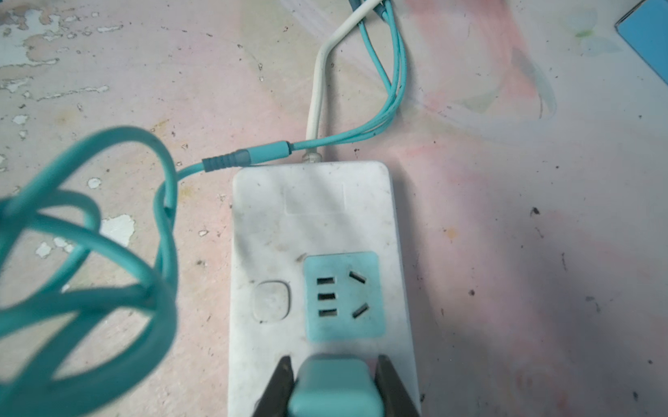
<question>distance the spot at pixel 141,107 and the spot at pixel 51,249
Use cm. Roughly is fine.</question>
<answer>Approx. 9 cm</answer>
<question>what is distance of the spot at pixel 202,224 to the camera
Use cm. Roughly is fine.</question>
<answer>Approx. 15 cm</answer>
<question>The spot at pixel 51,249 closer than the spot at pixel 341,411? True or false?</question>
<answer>False</answer>
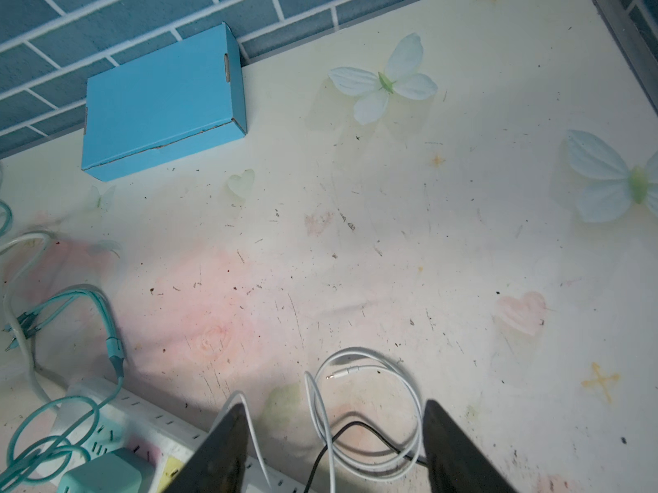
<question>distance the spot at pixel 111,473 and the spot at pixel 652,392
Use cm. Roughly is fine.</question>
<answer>Approx. 41 cm</answer>
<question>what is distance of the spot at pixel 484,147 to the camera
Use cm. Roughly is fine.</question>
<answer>Approx. 27 cm</answer>
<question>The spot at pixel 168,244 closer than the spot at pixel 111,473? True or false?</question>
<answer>False</answer>
